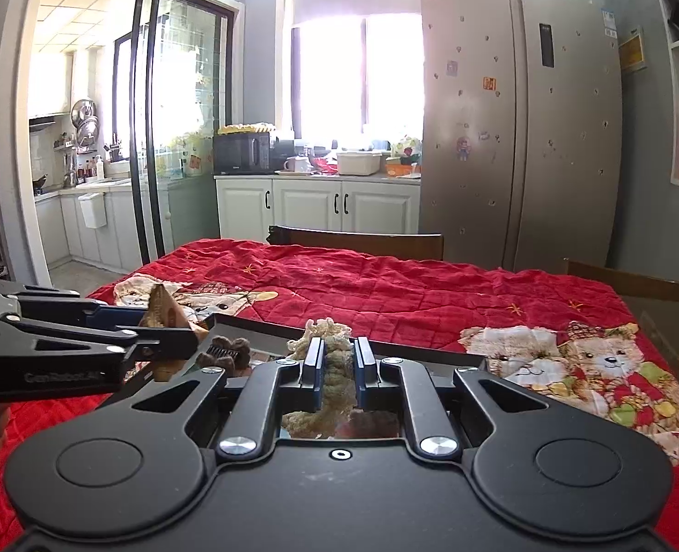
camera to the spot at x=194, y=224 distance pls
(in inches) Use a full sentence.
Seen from the camera, the spot at x=194, y=224 lies at a depth of 87.1 inches.

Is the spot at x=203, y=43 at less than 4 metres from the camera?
Yep.

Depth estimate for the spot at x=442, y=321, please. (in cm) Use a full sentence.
The spot at x=442, y=321 has a depth from the camera of 45.5 centimetres.

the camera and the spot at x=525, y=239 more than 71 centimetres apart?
Yep.

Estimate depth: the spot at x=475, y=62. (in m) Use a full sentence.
The spot at x=475, y=62 appears at a camera distance of 1.114 metres.

